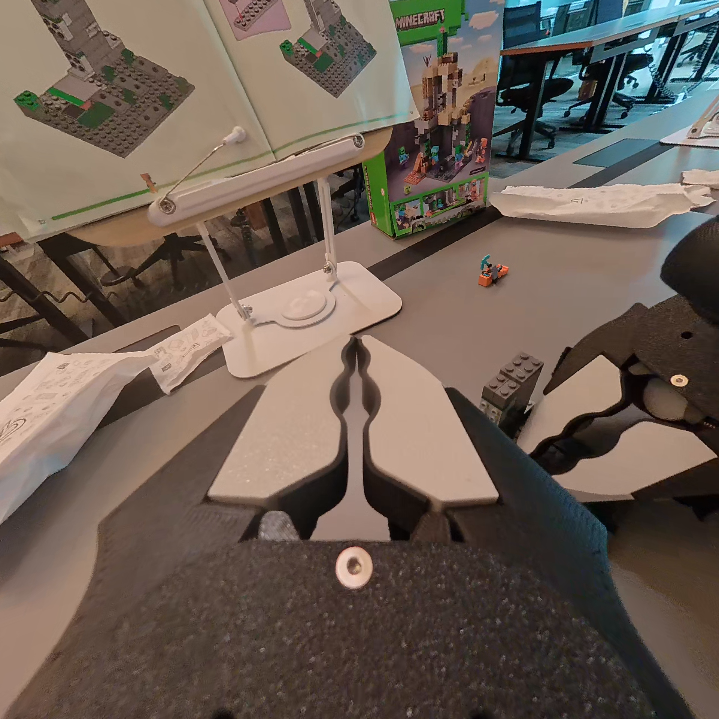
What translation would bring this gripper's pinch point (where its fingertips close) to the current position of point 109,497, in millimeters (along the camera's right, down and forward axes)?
(-213, 127, 114)

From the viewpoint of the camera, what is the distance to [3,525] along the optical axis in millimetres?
253

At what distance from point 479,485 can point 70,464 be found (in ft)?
1.251

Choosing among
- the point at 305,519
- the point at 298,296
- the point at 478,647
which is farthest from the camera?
the point at 298,296

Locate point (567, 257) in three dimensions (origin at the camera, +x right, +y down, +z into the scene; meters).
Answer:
(0.282, -0.137, 0.408)

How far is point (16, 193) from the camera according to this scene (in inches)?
7.85

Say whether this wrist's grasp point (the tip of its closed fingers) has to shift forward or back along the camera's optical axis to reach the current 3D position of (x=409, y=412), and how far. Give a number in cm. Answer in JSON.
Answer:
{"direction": "back", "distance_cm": 5.8}

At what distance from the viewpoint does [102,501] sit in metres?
0.256

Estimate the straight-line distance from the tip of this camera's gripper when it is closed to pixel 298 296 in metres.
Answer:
0.293

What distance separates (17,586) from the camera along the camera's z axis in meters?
0.218

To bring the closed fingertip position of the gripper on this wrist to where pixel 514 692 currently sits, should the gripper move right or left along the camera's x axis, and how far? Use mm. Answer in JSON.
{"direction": "right", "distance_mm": 21}

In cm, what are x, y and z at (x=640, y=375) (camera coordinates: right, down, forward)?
(16.0, 0.9, 17.2)

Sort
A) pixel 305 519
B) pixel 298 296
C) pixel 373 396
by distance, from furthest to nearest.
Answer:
pixel 298 296
pixel 373 396
pixel 305 519

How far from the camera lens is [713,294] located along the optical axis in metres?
0.092

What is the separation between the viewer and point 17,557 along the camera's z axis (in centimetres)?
23.4

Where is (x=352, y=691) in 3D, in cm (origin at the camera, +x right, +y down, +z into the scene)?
(-0.1, 4.1, 3.8)

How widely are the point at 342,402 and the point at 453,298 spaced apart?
318 millimetres

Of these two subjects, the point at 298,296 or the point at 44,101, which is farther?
the point at 298,296

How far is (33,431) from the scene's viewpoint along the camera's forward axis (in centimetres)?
24.2

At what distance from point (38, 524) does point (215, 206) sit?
0.302m

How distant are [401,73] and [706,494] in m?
0.436

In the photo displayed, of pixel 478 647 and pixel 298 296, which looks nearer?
pixel 478 647

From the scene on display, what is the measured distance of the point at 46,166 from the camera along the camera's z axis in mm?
205

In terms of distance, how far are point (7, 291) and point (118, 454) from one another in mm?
3462

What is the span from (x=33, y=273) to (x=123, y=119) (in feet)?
11.656

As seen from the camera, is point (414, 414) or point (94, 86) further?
point (94, 86)

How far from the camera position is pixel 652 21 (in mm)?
2389
